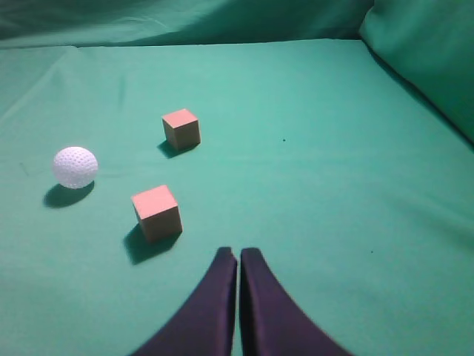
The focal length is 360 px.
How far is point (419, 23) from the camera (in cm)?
50.7
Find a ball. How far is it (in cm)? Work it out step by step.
Position in the image: (75, 163)
Edges: (75, 147), (75, 188)
Size in pixels = 188 − 147 = 41 px
Real size ≈ 3.9 cm
Depth = focal length × real size ÷ size in pixels = 360 × 3.9 ÷ 41 = 34.2 cm
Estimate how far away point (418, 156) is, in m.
0.400
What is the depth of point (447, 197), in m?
0.347
